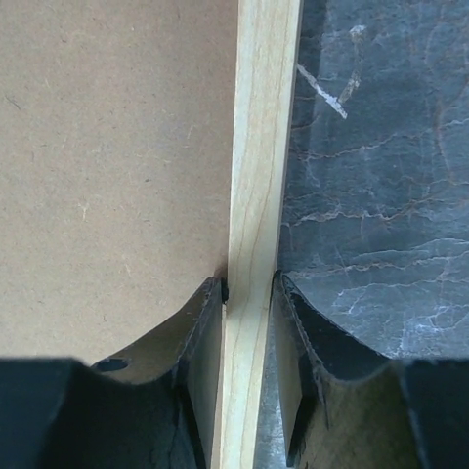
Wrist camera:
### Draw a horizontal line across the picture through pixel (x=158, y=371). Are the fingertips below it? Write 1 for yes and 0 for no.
0

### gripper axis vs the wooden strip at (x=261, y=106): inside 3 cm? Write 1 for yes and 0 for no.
0

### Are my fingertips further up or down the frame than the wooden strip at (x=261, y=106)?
down

